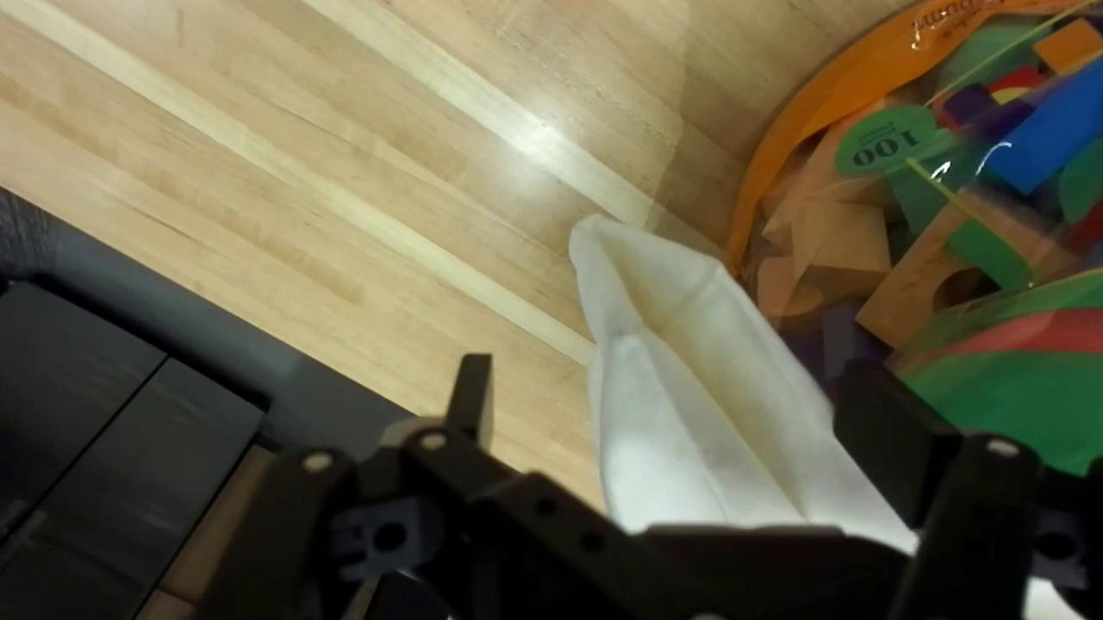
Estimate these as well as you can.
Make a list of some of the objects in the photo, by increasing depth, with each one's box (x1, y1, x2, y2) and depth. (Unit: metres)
white cloth: [570, 216, 916, 554], 0.160 m
blue toy block: [986, 59, 1103, 194], 0.211 m
wooden toy block: [1034, 19, 1103, 75], 0.235 m
green toy block: [947, 220, 1032, 290], 0.241 m
wooden toy block: [988, 66, 1045, 104], 0.242 m
green toy block: [887, 130, 988, 235], 0.243 m
green toy block: [937, 16, 1051, 90], 0.259 m
wooden toy block: [857, 208, 975, 349], 0.274 m
wooden toy block: [792, 202, 891, 303], 0.290 m
wooden toy block: [763, 99, 894, 251], 0.298 m
wooden toy block: [757, 256, 823, 332], 0.330 m

